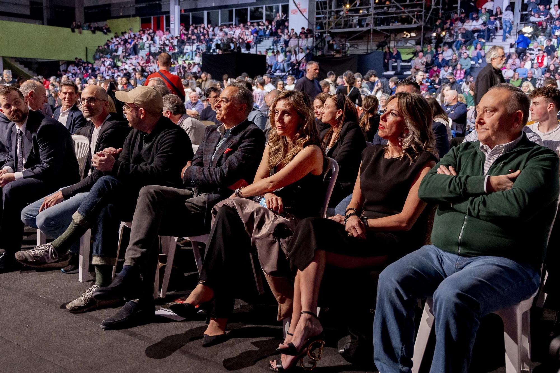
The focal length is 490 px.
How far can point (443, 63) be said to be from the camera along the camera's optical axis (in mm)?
13984

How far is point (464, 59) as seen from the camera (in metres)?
13.4

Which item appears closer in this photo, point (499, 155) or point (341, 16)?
point (499, 155)

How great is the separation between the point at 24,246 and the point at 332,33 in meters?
15.0

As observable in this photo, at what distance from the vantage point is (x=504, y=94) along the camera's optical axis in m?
1.94

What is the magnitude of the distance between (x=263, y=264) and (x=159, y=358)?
0.62 m

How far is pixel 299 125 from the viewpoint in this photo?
2584 mm

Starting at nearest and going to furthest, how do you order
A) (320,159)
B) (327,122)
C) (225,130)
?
(320,159) < (225,130) < (327,122)

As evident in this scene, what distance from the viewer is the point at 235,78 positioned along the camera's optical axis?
13.2m

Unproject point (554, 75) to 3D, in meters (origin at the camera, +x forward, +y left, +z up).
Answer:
(11.26, -6.34, 2.57)

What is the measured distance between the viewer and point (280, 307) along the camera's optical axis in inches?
89.2

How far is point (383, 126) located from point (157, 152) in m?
1.38

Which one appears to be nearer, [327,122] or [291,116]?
[291,116]

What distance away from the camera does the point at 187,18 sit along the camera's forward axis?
85.7 feet

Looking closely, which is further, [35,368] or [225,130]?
[225,130]

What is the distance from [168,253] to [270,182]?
2.83ft

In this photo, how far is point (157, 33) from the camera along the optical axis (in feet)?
78.6

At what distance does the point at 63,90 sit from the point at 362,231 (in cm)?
392

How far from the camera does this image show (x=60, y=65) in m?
23.3

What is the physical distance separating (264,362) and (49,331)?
1.12 metres

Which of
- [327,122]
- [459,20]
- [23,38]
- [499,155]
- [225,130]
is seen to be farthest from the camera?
[23,38]

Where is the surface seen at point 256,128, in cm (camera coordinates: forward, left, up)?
(290, 14, 35)

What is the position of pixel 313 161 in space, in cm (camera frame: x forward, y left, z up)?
(246, -17, 13)
